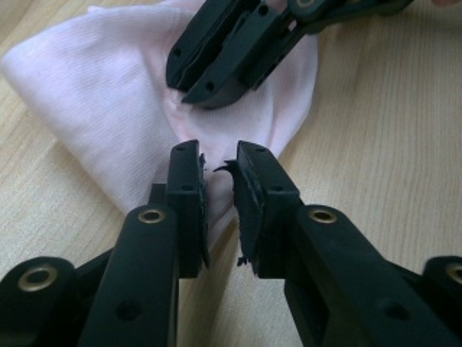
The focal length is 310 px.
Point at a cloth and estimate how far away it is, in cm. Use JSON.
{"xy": [83, 71], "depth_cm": 9.0}
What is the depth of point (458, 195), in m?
0.128
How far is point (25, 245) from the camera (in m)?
0.101
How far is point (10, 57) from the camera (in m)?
0.084
